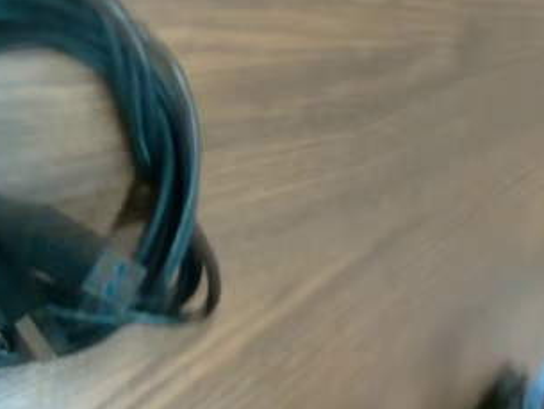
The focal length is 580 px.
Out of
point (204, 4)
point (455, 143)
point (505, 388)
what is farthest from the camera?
point (505, 388)

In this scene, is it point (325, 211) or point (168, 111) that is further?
point (325, 211)

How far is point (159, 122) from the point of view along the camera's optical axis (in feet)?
0.67

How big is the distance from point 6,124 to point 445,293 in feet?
1.10

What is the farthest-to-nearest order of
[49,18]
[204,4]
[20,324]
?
[204,4], [49,18], [20,324]

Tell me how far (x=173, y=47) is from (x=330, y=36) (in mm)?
93

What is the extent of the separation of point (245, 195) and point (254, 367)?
88 mm

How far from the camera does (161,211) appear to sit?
8.35 inches

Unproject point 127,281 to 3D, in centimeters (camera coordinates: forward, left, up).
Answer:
(15.9, 4.0, -2.1)

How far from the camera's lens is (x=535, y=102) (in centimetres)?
48.3

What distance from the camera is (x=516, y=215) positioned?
1.630 ft

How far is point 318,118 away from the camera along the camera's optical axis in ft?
0.93

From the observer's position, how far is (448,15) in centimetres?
35.3

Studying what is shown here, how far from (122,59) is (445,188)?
266 millimetres

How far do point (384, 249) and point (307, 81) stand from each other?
127 mm

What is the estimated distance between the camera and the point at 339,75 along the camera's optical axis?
289 mm

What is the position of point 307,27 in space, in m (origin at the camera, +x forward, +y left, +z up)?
(0.266, -0.016, 0.082)

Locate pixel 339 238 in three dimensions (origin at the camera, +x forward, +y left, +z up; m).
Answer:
(0.316, -0.037, -0.018)

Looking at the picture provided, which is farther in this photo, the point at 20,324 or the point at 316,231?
the point at 316,231

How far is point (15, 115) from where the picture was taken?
0.585 feet

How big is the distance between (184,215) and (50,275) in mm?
68

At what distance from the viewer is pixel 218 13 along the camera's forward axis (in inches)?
8.95
